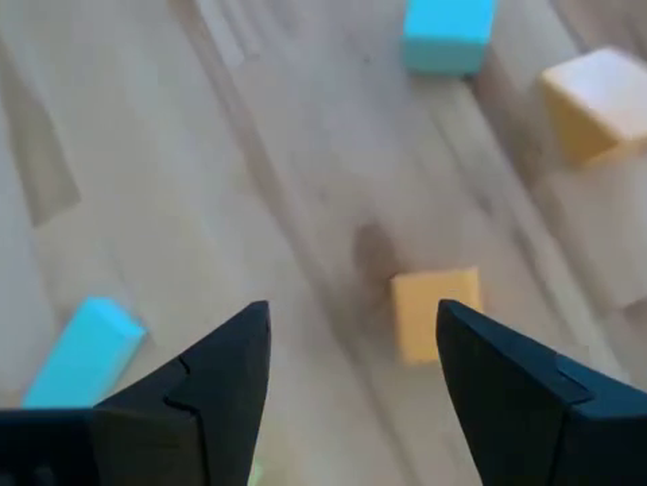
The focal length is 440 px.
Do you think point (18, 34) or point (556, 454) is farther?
point (18, 34)

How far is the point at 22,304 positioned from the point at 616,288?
0.885 feet

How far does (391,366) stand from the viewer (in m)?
0.185

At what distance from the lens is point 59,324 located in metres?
0.213

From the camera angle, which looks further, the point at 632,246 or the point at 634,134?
the point at 632,246

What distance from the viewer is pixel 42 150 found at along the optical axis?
21.8cm

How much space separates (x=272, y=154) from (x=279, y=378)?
0.099 metres

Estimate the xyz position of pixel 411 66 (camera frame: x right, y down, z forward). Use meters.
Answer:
(0.037, -0.073, 0.183)

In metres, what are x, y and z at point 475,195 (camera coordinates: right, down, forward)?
(0.062, -0.020, 0.181)

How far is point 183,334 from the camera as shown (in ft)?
0.659

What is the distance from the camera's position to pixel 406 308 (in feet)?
0.507

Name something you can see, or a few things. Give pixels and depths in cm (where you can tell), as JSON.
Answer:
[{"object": "teal block", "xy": [448, 33], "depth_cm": 15.9}, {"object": "orange cube", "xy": [430, 311]}, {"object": "orange wedge", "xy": [619, 100], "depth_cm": 15.1}]

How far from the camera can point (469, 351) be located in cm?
8.6

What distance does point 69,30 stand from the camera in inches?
8.59

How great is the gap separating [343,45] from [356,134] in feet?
0.132

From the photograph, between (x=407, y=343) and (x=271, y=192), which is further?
(x=271, y=192)

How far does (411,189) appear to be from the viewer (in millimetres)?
185

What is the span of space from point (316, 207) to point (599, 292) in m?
0.118
